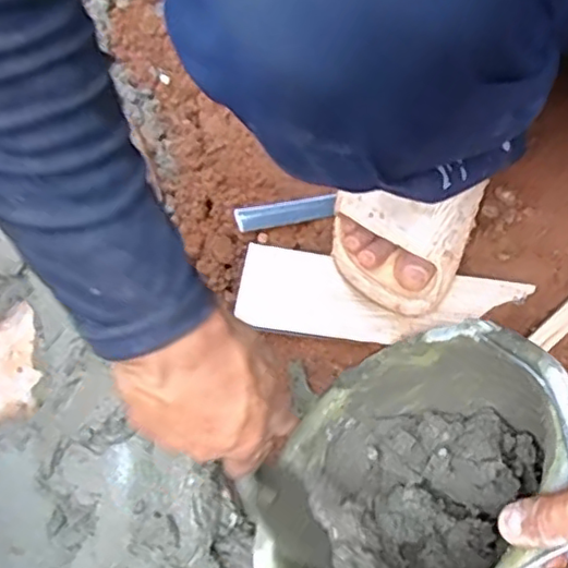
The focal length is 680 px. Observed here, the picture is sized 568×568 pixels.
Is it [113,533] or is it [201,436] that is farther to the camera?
[113,533]

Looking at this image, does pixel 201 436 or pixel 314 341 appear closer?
pixel 201 436

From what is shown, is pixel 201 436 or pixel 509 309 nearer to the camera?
pixel 201 436

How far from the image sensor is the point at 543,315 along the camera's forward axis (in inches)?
23.93

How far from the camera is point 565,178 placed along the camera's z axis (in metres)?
0.634

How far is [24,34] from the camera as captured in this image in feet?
0.926

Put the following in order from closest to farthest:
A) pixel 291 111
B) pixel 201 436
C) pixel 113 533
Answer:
1. pixel 291 111
2. pixel 201 436
3. pixel 113 533

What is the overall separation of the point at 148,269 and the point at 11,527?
1.236 ft

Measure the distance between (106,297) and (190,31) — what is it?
131 millimetres

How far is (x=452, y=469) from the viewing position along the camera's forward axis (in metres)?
0.517

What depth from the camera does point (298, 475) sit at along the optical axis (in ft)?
1.815

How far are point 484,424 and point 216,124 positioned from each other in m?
0.411

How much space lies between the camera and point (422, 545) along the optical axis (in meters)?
0.527

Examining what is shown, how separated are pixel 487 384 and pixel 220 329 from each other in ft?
0.824

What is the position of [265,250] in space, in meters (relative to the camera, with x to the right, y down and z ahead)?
(-0.014, -0.030, 0.641)

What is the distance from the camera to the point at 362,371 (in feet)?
1.866

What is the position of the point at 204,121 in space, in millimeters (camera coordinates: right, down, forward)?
(-78, -168, 731)

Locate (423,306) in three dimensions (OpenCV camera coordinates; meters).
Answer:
(0.125, 0.021, 0.593)

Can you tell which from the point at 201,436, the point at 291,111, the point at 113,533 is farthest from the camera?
the point at 113,533

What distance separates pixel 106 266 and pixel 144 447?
0.285 m

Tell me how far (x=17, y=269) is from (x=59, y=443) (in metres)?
0.158

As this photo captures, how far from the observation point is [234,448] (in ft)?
1.339

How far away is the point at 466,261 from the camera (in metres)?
0.635
